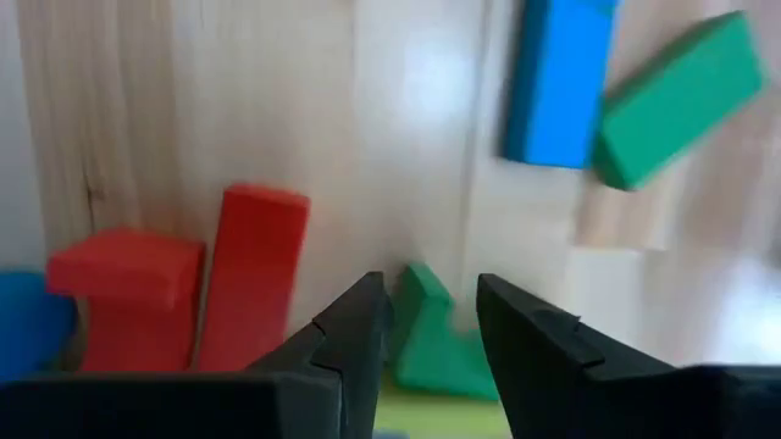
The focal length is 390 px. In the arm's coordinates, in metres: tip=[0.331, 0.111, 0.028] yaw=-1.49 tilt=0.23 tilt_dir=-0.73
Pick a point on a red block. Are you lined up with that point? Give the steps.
Red block: at (122, 293)
Spot straight below the gripper: (414, 260)
Offset right in the image ≈ -0.080 m
Offset up in the image ≈ 0.002 m
Image right, in the arm's axes = (cos(yaw), sin(yaw)) = (cos(-1.49), sin(-1.49)) = (0.081, -0.997)
Image up, in the arm's axes = (-sin(yaw), cos(yaw)) = (0.997, 0.081)
Move = offset right × image right + offset up × image up = -0.080 × (0.081, -0.997) + 0.002 × (0.997, 0.081) = (-0.004, 0.080) m
New position = tip + move = (0.331, 0.111) + (-0.004, 0.080) = (0.327, 0.191) m
Length of the move = √((-0.004)² + 0.080²) = 0.080 m
Lined up (within 0.02 m)? 0.080 ≥ 0.02, so no
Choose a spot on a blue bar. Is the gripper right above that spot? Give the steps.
Blue bar: at (555, 79)
Spot straight below the gripper: (414, 260)
Offset right in the image ≈ 0.041 m
Offset up in the image ≈ 0.059 m
Image right, in the arm's axes = (cos(yaw), sin(yaw)) = (cos(-1.49), sin(-1.49)) = (0.081, -0.997)
Image up, in the arm's axes = (-sin(yaw), cos(yaw)) = (0.997, 0.081)
Move = offset right × image right + offset up × image up = 0.041 × (0.081, -0.997) + 0.059 × (0.997, 0.081) = (0.062, -0.036) m
New position = tip + move = (0.331, 0.111) + (0.062, -0.036) = (0.393, 0.075) m
Length of the move = √(0.062² + (-0.036)²) = 0.072 m
Lined up (within 0.02 m)? 0.072 ≥ 0.02, so no
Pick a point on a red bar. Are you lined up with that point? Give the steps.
Red bar: at (250, 293)
Spot straight below the gripper: (414, 260)
Offset right in the image ≈ -0.052 m
Offset up in the image ≈ -0.005 m
Image right, in the arm's axes = (cos(yaw), sin(yaw)) = (cos(-1.49), sin(-1.49)) = (0.081, -0.997)
Image up, in the arm's axes = (-sin(yaw), cos(yaw)) = (0.997, 0.081)
Move = offset right × image right + offset up × image up = -0.052 × (0.081, -0.997) + (-0.005) × (0.997, 0.081) = (-0.009, 0.051) m
New position = tip + move = (0.331, 0.111) + (-0.009, 0.051) = (0.322, 0.162) m
Length of the move = √((-0.009)² + 0.051²) = 0.052 m
Lined up (within 0.02 m)? 0.052 ≥ 0.02, so no
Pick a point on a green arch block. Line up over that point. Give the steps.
Green arch block: at (430, 339)
Spot straight below the gripper: (414, 260)
Offset right in the image ≈ 0.001 m
Offset up in the image ≈ -0.020 m
Image right, in the arm's axes = (cos(yaw), sin(yaw)) = (cos(-1.49), sin(-1.49)) = (0.081, -0.997)
Image up, in the arm's axes = (-sin(yaw), cos(yaw)) = (0.997, 0.081)
Move = offset right × image right + offset up × image up = 0.001 × (0.081, -0.997) + (-0.020) × (0.997, 0.081) = (-0.020, -0.003) m
New position = tip + move = (0.331, 0.111) + (-0.020, -0.003) = (0.311, 0.108) m
Length of the move = √((-0.020)² + (-0.003)²) = 0.02022 m
Lined up to begin with (within 0.02 m)? 0.02022 ≥ 0.02, so no
